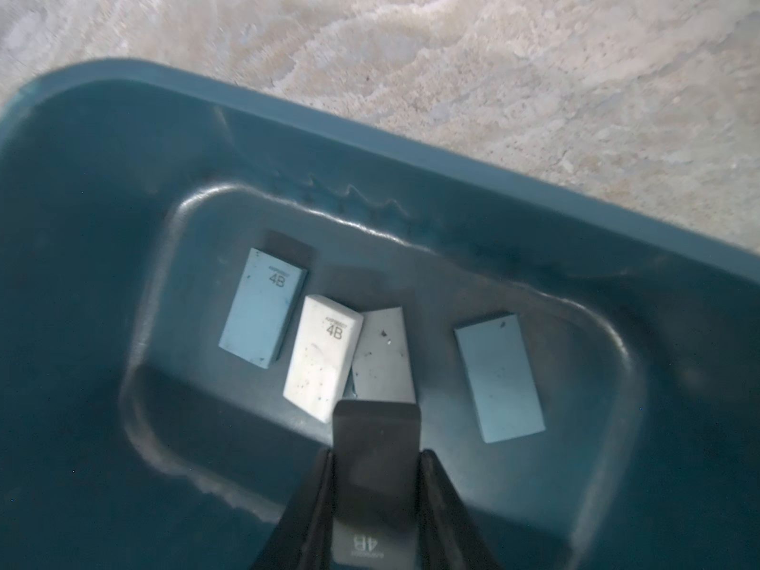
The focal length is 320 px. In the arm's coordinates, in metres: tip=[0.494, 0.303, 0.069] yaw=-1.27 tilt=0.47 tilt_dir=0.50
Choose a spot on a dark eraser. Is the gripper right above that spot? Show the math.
Dark eraser: pixel (375, 425)
Going straight down, the gripper lands at: (381, 467)
Gap right in the image ≈ -0.001 m
Gap up in the image ≈ 0.015 m
Image right, in the arm's axes = (cos(yaw), sin(yaw)) = (cos(-1.27), sin(-1.27)) = (0.296, -0.955)
Image up, in the arm's axes = (-sin(yaw), cos(yaw)) = (0.955, 0.296)
Move = gap right × image right + gap up × image up = -0.001 × (0.296, -0.955) + 0.015 × (0.955, 0.296) = (0.014, 0.005) m
Target = tip + move = (0.494, 0.303) + (0.014, 0.005) = (0.508, 0.308) m
Length of the move = √(0.014² + 0.005²) = 0.015 m
Lined up (within 0.02 m)? 0.015 < 0.02, so yes
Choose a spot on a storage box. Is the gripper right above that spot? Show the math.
Storage box: pixel (67, 222)
Going straight down, the gripper lands at: (381, 467)
Gap right in the image ≈ -0.113 m
Gap up in the image ≈ 0.072 m
Image right, in the arm's axes = (cos(yaw), sin(yaw)) = (cos(-1.27), sin(-1.27)) = (0.296, -0.955)
Image up, in the arm's axes = (-sin(yaw), cos(yaw)) = (0.955, 0.296)
Move = gap right × image right + gap up × image up = -0.113 × (0.296, -0.955) + 0.072 × (0.955, 0.296) = (0.035, 0.129) m
Target = tip + move = (0.494, 0.303) + (0.035, 0.129) = (0.529, 0.432) m
Length of the move = √(0.035² + 0.129²) = 0.134 m
Lined up (within 0.02 m)? 0.134 ≥ 0.02, so no
